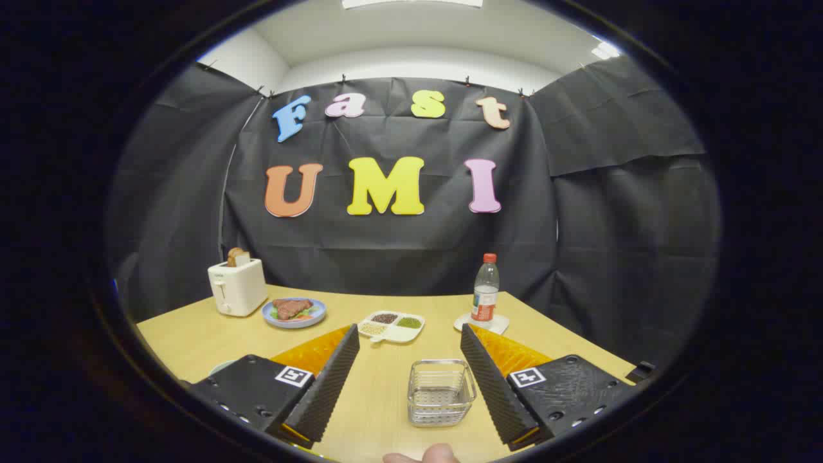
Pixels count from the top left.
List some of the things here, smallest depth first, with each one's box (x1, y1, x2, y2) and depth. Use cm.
white divided plate: [358, 311, 425, 343], 44.4 cm
plastic bottle: [471, 253, 500, 327], 46.9 cm
brown steak: [273, 299, 312, 320], 47.4 cm
white divided plate: [453, 313, 510, 334], 47.9 cm
blue plate: [262, 298, 327, 329], 52.7 cm
colorful foam letter: [264, 163, 323, 217], 85.7 cm
colorful foam letter: [273, 95, 311, 142], 87.3 cm
colorful foam letter: [325, 93, 366, 118], 92.1 cm
colorful foam letter: [347, 156, 424, 215], 92.6 cm
colorful foam letter: [464, 159, 502, 213], 94.7 cm
colorful foam letter: [411, 90, 446, 118], 97.3 cm
colorful foam letter: [476, 96, 511, 129], 99.7 cm

